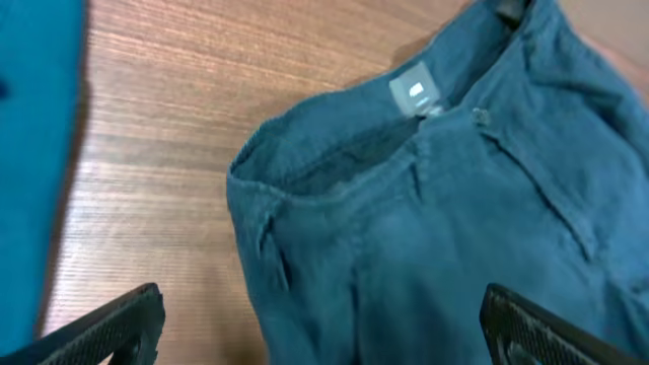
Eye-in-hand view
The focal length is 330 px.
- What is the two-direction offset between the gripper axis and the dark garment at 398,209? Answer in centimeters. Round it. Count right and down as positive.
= [5, 3]
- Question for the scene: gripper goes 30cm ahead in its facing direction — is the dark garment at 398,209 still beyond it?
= no
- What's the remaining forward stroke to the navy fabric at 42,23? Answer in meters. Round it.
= 0.09
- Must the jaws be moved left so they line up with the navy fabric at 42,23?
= yes
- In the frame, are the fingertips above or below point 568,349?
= above
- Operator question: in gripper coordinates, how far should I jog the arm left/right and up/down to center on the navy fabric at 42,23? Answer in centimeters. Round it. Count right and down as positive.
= [-13, -7]
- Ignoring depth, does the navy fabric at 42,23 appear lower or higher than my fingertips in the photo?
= higher
